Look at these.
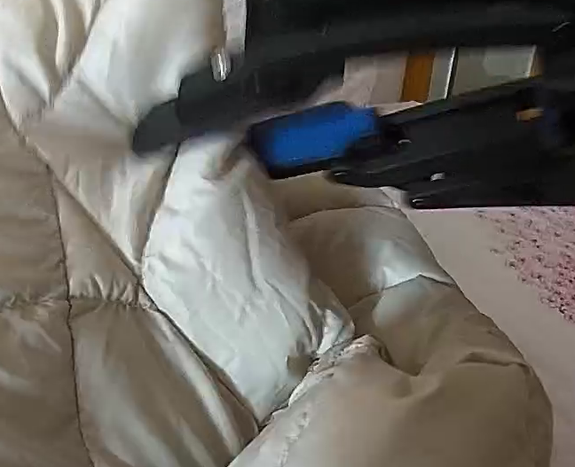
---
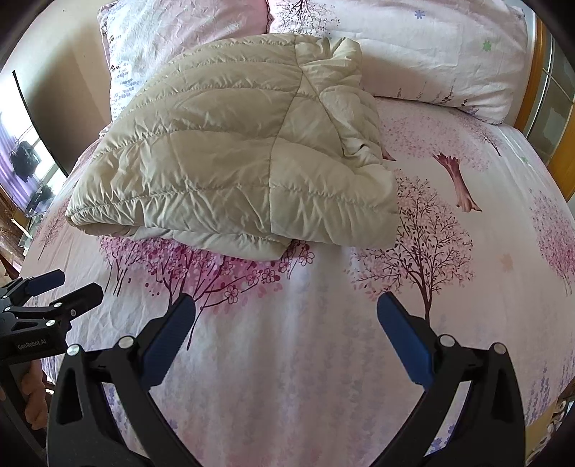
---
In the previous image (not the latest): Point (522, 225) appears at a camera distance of 411 mm.
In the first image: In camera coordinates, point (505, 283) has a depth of 318 mm.
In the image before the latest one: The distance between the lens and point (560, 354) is 251 mm.
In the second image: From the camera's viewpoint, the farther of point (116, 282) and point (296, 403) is point (116, 282).
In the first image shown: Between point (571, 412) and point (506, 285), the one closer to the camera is point (571, 412).
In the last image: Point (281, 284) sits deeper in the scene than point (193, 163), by 43 mm.
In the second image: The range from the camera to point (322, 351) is 147 mm.
